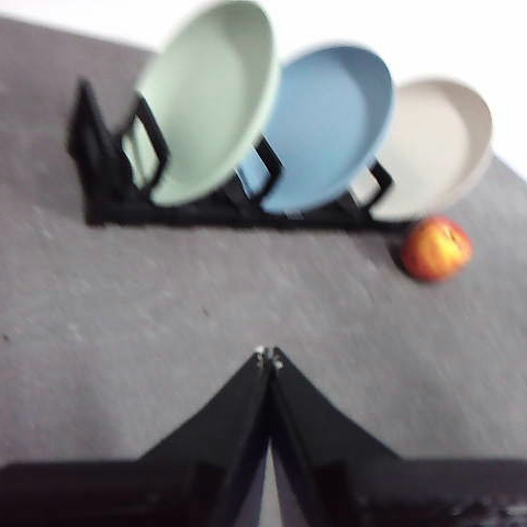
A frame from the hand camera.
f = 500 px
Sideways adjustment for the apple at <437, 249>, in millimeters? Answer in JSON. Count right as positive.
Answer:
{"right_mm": 183}
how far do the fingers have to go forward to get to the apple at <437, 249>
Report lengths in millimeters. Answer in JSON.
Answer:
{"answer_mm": 398}
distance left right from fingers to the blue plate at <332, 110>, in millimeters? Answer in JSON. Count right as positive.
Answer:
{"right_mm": 67}
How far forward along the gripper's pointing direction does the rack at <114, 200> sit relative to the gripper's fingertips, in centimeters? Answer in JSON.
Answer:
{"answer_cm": 30.7}
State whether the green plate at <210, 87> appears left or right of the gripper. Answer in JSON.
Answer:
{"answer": "left"}
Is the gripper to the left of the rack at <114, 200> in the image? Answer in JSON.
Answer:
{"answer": false}
